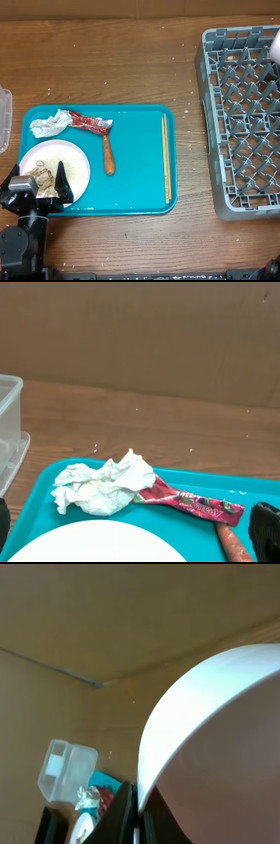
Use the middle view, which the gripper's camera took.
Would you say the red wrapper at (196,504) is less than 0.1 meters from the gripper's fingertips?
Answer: No.
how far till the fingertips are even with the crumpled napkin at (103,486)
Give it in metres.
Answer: 0.147
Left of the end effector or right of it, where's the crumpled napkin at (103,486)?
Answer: left
